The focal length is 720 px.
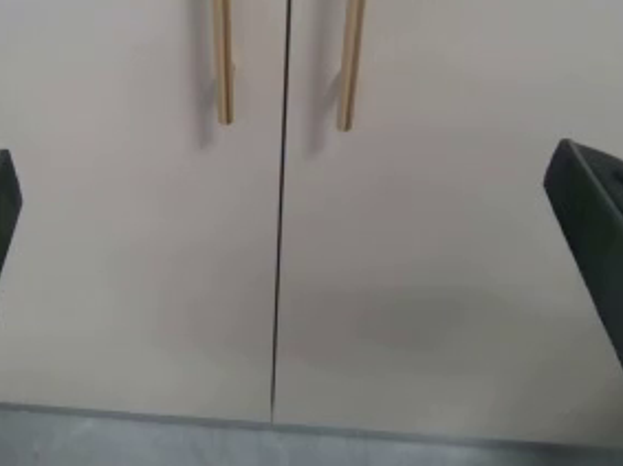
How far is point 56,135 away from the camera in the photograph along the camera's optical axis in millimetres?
487

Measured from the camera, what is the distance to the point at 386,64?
1.472 feet

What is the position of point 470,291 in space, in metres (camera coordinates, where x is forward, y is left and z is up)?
(0.613, -0.126, -0.046)

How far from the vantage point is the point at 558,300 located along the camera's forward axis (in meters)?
0.620

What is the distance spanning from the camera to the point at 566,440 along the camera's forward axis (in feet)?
2.595

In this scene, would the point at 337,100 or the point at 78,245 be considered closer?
the point at 337,100

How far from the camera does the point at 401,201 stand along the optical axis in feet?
1.759

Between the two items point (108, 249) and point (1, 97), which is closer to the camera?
point (1, 97)

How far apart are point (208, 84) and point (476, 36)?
164 millimetres

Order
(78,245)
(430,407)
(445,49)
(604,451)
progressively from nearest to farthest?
1. (445,49)
2. (78,245)
3. (430,407)
4. (604,451)

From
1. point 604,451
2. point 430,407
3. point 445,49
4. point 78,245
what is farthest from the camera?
point 604,451

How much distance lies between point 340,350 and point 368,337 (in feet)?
0.106

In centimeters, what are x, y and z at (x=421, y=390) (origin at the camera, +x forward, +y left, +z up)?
(72.4, -10.3, -15.0)

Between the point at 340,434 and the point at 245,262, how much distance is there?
1.208ft

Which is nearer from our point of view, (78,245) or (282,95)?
(282,95)

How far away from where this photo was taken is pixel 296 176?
1.696 ft

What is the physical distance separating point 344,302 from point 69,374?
0.291 metres

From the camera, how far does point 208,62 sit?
1.459ft

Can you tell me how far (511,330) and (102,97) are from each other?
0.397 meters

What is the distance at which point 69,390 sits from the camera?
0.729 m

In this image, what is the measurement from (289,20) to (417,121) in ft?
0.365

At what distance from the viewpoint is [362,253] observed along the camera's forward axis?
22.75 inches

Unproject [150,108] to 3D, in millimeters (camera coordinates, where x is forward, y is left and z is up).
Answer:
(471, 106, 82)
